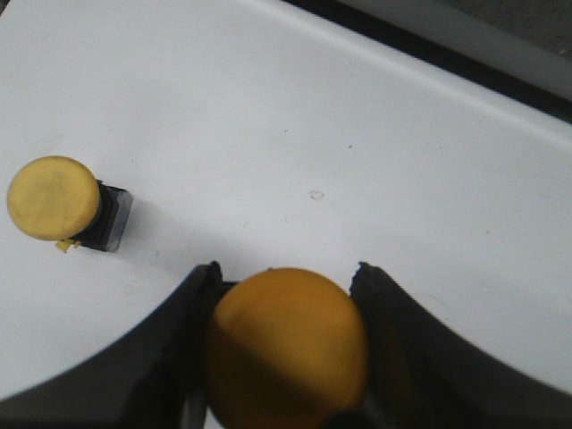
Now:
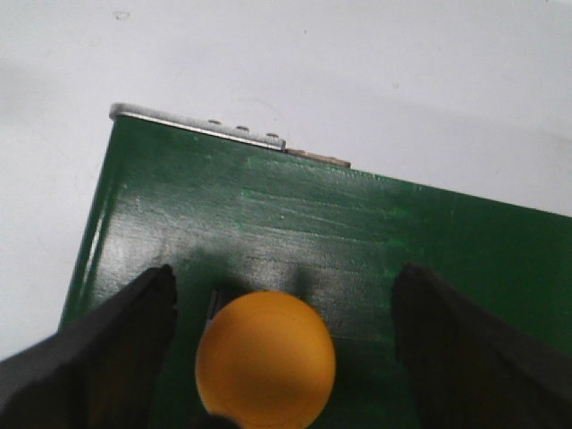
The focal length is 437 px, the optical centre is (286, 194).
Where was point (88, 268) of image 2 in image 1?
out of view
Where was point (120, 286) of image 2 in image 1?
out of view
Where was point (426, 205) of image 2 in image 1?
out of view
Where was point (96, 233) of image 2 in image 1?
out of view
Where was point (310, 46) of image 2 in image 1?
[493, 243]
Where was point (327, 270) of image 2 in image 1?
out of view
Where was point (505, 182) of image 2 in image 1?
out of view
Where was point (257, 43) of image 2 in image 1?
[441, 233]
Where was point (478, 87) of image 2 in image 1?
out of view
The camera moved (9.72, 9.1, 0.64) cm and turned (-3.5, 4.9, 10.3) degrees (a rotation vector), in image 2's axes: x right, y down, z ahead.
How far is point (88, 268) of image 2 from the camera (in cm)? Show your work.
Match in image 1: out of view, so can't triangulate
Estimated depth: about 18.8 cm
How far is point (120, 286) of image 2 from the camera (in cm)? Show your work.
Match in image 1: out of view, so can't triangulate
Estimated depth: about 18.8 cm
